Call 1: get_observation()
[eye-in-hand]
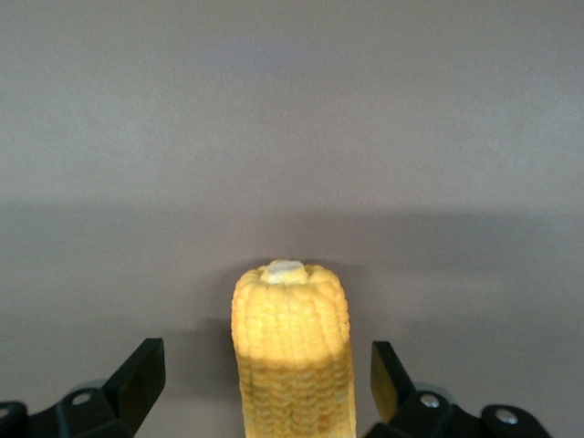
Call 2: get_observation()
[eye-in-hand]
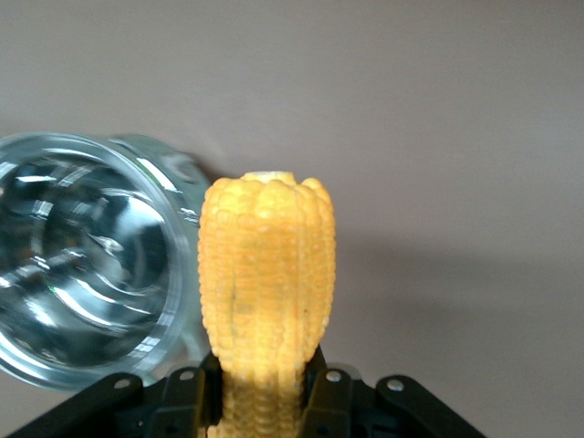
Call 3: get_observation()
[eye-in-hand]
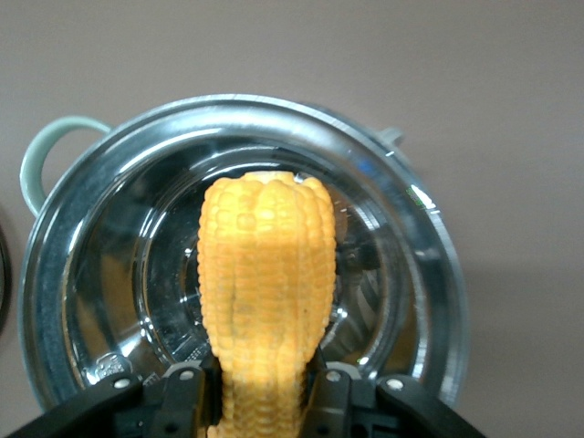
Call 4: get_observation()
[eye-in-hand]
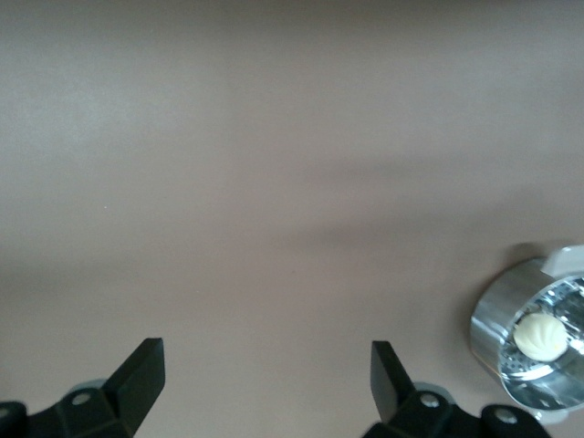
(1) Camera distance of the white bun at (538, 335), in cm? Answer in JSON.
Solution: {"answer_cm": 56.6}
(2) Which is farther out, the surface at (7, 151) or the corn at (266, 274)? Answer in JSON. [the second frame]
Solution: {"answer": "surface at (7, 151)"}
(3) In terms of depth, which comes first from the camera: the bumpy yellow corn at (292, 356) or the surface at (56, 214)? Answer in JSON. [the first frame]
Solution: {"answer": "bumpy yellow corn at (292, 356)"}
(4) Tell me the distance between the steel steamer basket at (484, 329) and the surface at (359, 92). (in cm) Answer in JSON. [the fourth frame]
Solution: {"answer_cm": 41.4}
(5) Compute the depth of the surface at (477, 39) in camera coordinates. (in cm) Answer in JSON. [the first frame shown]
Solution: {"answer_cm": 16.4}
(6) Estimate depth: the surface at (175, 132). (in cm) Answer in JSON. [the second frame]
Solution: {"answer_cm": 42.5}
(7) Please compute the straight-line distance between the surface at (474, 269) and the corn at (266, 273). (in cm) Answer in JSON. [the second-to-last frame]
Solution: {"answer_cm": 24.3}
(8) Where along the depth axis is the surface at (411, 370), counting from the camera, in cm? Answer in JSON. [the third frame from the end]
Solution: {"answer_cm": 43.0}
